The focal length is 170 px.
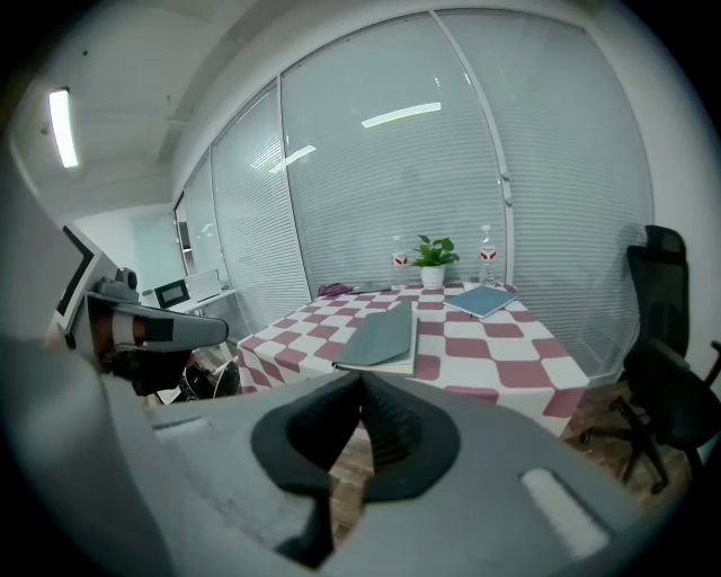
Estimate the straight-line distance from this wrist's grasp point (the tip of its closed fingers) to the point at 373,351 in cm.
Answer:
21.4

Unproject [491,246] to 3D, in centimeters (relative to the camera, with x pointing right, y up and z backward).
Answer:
(46.5, 15.3, -51.5)

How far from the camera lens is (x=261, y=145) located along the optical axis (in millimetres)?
898

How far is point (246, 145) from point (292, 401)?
67.94 inches

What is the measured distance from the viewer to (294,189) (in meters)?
0.91

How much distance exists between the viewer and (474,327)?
34.7 centimetres

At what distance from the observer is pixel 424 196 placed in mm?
667

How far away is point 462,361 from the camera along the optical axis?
10.24 inches

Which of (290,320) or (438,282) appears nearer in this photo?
(290,320)

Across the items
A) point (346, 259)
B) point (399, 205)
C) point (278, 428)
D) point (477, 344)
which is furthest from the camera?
point (346, 259)

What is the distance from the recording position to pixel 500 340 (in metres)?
0.28

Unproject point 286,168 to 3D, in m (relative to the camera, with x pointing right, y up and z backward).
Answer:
(-0.468, 0.752, -0.883)

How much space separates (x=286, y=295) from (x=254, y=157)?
108.6 cm

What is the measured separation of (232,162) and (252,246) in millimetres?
805

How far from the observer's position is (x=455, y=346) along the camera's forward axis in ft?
0.99

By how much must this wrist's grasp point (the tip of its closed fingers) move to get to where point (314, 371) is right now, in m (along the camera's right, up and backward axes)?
(-0.086, -0.110, -0.206)

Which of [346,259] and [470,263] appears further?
[346,259]

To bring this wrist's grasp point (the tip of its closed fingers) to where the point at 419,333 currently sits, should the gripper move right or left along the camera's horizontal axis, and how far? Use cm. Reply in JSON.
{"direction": "right", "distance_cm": 14.1}

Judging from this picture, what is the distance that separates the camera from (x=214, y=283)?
1.36 m

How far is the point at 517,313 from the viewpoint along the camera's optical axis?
34.9 centimetres

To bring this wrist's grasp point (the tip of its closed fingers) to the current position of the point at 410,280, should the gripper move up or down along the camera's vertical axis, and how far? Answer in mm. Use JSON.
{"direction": "up", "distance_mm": 94}

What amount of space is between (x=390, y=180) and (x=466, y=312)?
0.65m

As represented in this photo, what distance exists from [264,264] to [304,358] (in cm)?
111.4

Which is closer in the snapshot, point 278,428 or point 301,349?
point 278,428

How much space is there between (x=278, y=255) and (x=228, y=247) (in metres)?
0.78

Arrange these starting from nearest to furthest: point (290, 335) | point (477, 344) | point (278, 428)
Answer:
point (278, 428) → point (477, 344) → point (290, 335)

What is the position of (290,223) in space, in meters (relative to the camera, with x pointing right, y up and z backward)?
(-0.450, 0.410, -0.985)
